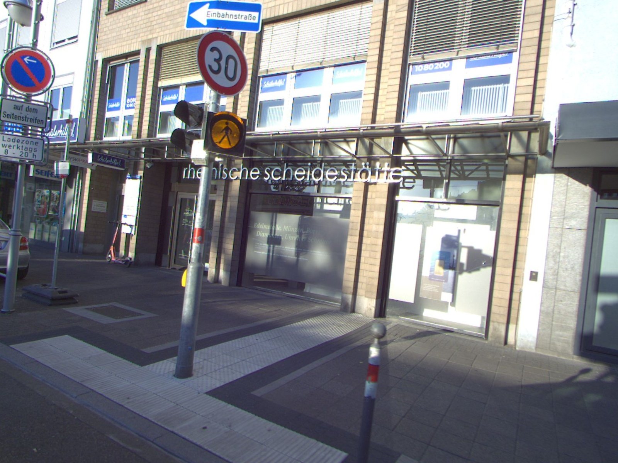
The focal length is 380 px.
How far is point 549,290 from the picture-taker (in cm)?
581

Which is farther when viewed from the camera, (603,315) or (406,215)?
(406,215)

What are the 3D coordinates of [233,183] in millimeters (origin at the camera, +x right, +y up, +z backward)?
(-1851, 1127, -9323)

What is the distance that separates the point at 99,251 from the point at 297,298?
8.13 m

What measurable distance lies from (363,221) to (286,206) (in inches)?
400

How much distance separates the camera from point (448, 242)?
707cm

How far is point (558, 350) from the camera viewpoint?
569 cm

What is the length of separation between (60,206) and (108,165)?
16.9 feet

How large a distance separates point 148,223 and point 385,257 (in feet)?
24.8

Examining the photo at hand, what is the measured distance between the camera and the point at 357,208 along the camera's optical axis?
760cm

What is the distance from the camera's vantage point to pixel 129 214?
445 inches

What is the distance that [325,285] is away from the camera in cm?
864

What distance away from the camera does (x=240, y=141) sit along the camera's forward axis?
11.8 ft

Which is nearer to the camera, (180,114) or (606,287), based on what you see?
(180,114)

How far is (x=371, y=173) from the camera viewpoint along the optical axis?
7596 millimetres

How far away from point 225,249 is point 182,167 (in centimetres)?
371

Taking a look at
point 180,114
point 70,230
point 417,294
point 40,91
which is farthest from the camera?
point 70,230

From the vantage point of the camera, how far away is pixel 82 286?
775 centimetres

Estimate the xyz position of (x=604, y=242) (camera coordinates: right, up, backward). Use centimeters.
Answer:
(433, -16, -556)

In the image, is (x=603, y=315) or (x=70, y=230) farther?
(x=70, y=230)

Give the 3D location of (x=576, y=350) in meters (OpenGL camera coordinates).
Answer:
(3.97, -1.70, -5.60)

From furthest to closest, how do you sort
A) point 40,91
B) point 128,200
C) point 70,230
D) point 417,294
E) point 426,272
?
point 70,230, point 128,200, point 417,294, point 426,272, point 40,91

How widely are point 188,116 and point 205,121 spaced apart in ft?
0.83
